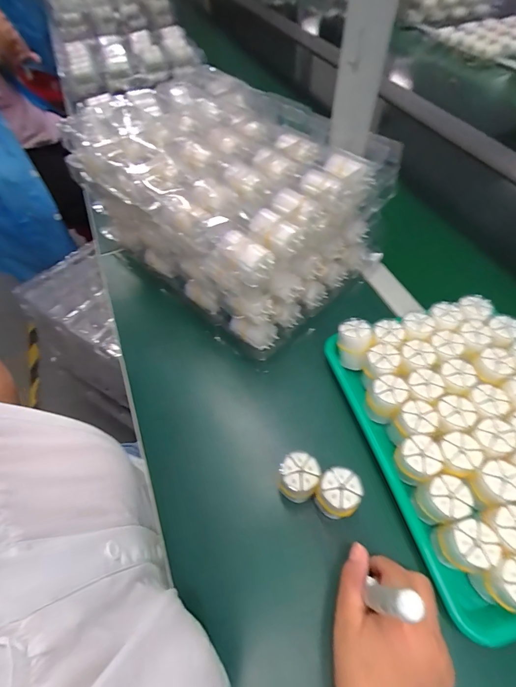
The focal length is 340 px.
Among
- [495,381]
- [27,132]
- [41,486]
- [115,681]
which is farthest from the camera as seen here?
[27,132]

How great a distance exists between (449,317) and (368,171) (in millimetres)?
217

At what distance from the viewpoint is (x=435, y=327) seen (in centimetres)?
42.9

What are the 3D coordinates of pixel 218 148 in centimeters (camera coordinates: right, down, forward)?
(-5.9, -29.0, 51.2)

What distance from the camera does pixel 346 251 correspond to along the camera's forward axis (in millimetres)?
521

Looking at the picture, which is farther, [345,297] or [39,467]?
[345,297]

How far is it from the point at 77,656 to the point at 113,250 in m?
0.585

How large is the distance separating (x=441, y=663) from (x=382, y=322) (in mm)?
321

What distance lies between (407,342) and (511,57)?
4.489ft

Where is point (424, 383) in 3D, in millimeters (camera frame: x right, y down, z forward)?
(187, 44, 386)

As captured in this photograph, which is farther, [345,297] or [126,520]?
[345,297]

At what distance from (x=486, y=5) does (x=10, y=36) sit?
1697mm

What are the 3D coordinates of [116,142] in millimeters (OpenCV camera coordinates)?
(-213, -304, 518)

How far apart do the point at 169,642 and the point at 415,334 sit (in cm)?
38.2

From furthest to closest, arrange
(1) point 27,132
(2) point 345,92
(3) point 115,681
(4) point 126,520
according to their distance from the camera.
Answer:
(1) point 27,132 > (2) point 345,92 > (4) point 126,520 > (3) point 115,681

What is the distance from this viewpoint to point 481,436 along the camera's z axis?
0.350 m

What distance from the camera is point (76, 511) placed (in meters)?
0.235

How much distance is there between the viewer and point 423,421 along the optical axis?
362 mm

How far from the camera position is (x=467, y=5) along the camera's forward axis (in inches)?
53.11

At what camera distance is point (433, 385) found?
0.384 meters

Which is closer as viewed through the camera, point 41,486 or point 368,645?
point 41,486

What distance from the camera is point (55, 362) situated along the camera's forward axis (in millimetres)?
1109

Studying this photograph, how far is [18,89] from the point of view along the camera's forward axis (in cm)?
113.9
